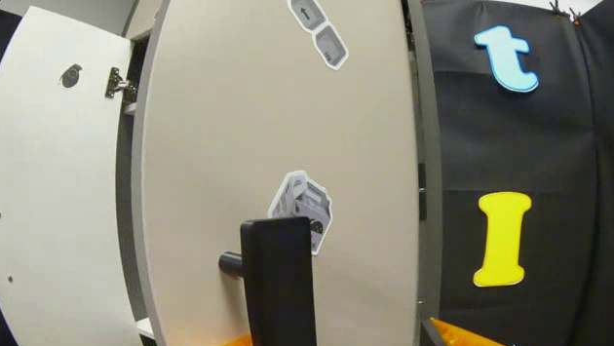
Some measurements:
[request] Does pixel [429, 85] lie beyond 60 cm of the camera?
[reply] No
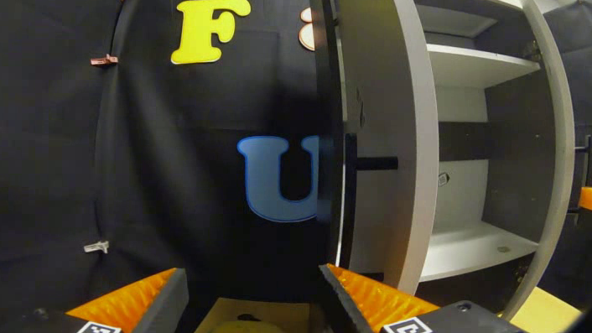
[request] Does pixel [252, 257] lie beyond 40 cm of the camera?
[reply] Yes
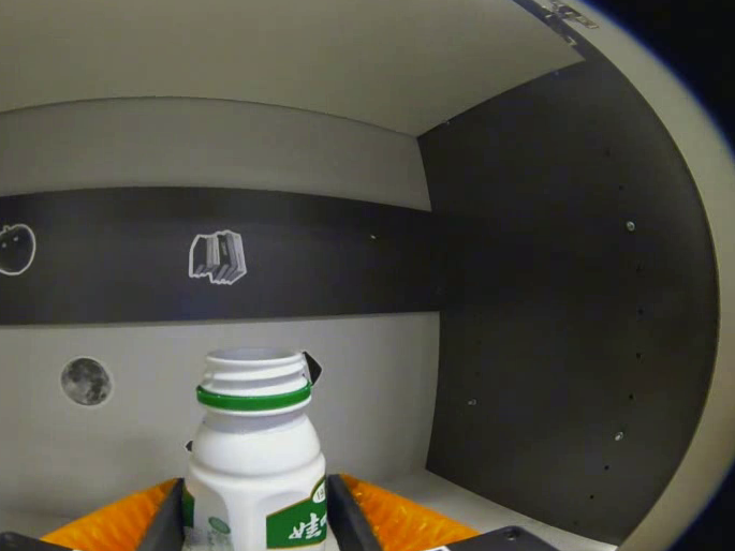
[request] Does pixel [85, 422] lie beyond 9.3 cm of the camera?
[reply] Yes
